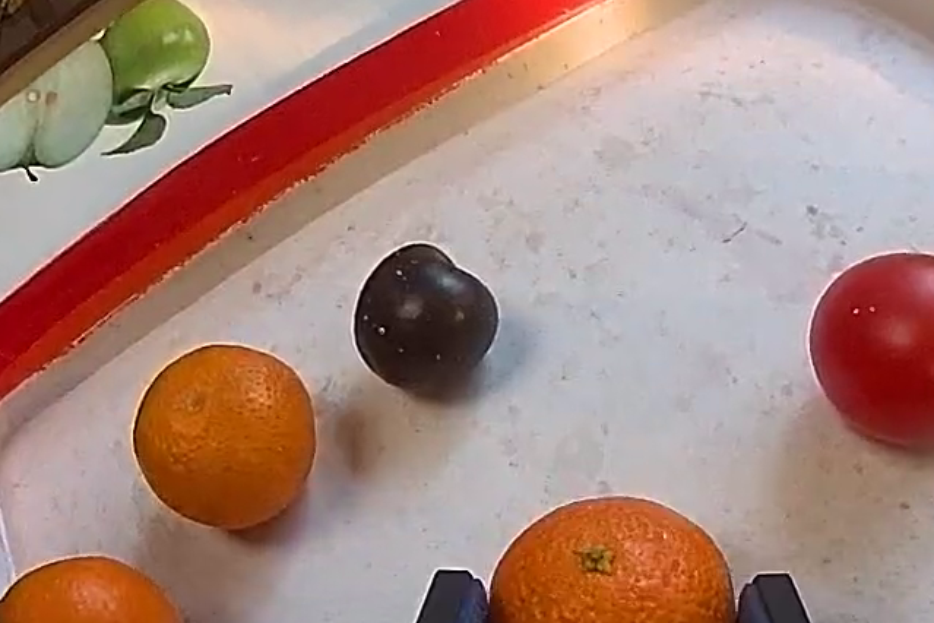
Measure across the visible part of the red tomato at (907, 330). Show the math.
Actual span ≈ 3.1 cm
Edges: (907, 253), (907, 446)
Span in pixels = 446 - 253 = 193 px
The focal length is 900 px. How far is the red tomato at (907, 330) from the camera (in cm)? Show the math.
Depth = focal length × actual span / span in pixels = 900 × 3.1 / 193 = 14.5 cm
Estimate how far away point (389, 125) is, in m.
0.21
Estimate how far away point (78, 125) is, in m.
0.26
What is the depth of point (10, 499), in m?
0.18
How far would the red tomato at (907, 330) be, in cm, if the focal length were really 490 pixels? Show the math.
Depth = focal length × actual span / span in pixels = 490 × 3.1 / 193 = 7.9 cm
